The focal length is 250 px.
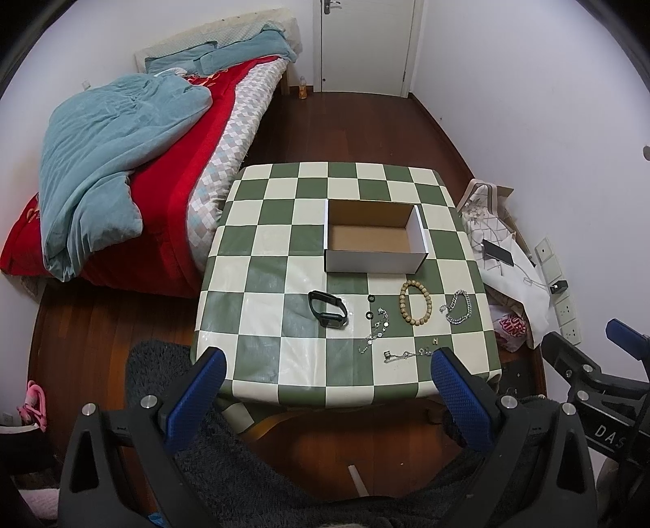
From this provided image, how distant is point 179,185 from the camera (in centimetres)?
52.1

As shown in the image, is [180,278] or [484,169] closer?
[180,278]

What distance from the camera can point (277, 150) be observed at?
1390mm

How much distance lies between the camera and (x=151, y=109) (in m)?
0.586

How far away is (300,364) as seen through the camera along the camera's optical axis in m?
0.381

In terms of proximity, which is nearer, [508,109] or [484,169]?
[508,109]

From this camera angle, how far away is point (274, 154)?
1372 millimetres

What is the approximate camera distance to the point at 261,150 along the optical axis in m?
1.401

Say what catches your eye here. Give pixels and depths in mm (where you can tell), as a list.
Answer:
- thin silver bracelet [376, 330]
- open cardboard box [376, 259]: 423 mm
- wooden bead bracelet [416, 303]
- bed [133, 171]: 532 mm
- black watch [328, 309]: 429 mm
- table [259, 227]: 516 mm

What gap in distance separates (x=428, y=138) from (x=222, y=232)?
1.687 m

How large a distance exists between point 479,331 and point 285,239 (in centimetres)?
43.1

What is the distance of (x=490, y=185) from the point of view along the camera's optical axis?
0.805 meters

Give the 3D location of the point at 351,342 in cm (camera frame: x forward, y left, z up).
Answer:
(40.1, -3.9, -10.9)

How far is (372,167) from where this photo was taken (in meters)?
0.623

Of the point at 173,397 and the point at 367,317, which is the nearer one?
the point at 173,397

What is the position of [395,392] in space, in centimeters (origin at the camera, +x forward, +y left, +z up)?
(36.0, -11.0, -18.7)

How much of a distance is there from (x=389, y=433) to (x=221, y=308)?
65.6 centimetres

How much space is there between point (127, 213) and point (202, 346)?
375 millimetres
